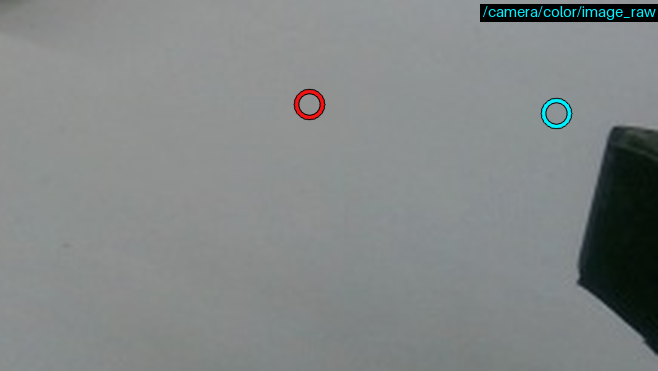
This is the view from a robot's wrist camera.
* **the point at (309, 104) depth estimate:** 25cm.
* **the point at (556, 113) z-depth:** 26cm.
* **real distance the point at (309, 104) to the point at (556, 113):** 9cm.
